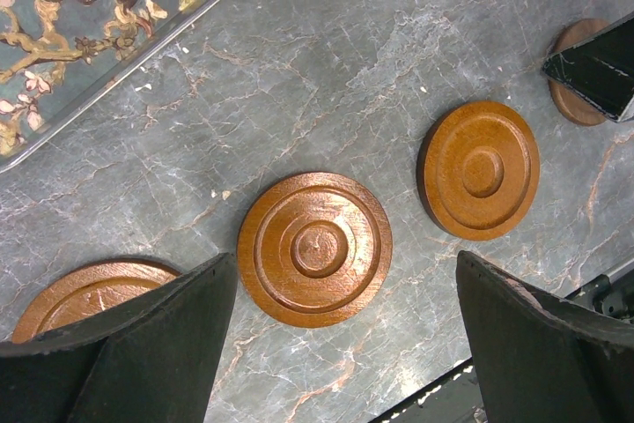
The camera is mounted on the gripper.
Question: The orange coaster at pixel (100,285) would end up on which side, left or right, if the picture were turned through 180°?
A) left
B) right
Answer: B)

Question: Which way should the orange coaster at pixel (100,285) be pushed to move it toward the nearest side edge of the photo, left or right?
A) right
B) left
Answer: B)

